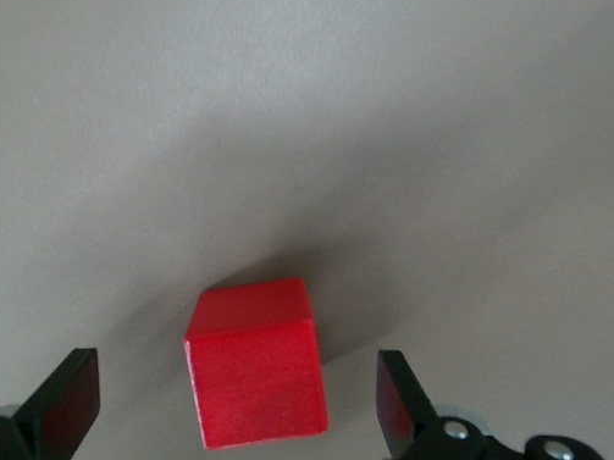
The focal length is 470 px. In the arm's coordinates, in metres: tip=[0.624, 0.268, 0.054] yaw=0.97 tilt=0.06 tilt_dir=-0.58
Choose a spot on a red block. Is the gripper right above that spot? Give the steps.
Red block: pixel (255, 378)
Going straight down, the gripper lands at: (239, 357)
Gap right in the picture: about 0.006 m
Gap up in the picture: about -0.008 m
Picture right, in the arm's axes = (cos(yaw), sin(yaw)) = (cos(0.97), sin(0.97)) = (0.565, 0.825)
Picture up, in the arm's axes = (-sin(yaw), cos(yaw)) = (-0.825, 0.565)
Move = gap right * picture right + gap up * picture up = 0.006 * (0.565, 0.825) + (-0.008) * (-0.825, 0.565) = (0.010, 0.000) m
New position = tip + move = (0.624, 0.268) + (0.010, 0.000) = (0.634, 0.268) m
Distance to move = sqrt(0.010^2 + 0.000^2) = 0.010 m
Lined up (within 0.02 m)? 0.010 < 0.02, so yes
